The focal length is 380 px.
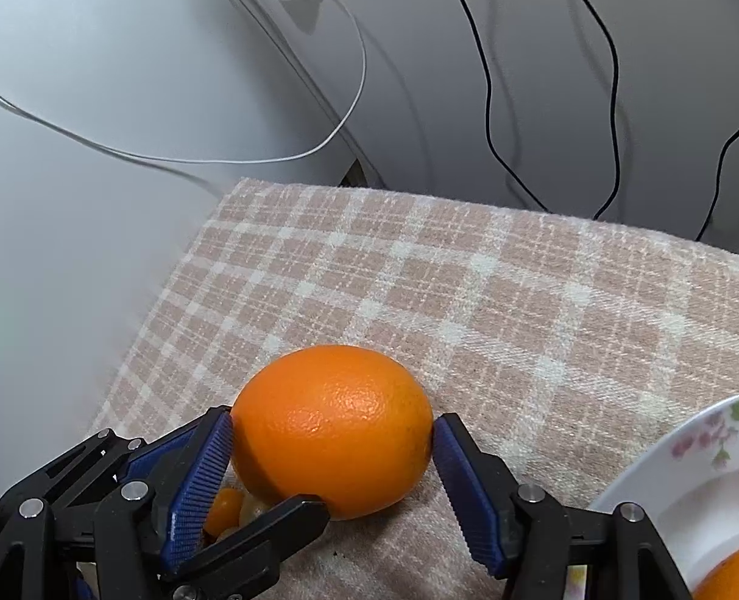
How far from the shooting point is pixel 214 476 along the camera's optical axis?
0.289 ft

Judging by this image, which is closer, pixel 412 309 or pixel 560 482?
pixel 560 482

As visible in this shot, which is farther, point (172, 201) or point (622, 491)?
point (172, 201)

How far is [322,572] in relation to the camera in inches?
5.27

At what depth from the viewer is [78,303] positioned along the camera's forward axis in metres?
0.250

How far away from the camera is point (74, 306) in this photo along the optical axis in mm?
247

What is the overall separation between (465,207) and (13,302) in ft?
1.122

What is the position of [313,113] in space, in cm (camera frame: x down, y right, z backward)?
(-23.2, -6.4, -41.9)

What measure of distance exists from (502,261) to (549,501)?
0.413 ft

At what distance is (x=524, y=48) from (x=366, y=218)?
216 mm

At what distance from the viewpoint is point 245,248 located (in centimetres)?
27.5

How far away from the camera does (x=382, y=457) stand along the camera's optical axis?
0.104m

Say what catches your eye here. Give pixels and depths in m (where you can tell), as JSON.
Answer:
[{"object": "checked cloth", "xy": [540, 303], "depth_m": 0.158}, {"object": "floral white plate", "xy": [716, 485]}, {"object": "large orange", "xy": [332, 428], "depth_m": 0.102}]

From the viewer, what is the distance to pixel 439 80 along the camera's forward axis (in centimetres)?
32.5

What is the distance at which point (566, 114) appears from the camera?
0.285 meters

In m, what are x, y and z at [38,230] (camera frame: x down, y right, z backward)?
(-0.061, -0.261, -0.208)

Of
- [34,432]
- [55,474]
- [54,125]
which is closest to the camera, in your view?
[55,474]

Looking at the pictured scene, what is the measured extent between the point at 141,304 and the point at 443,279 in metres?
0.273
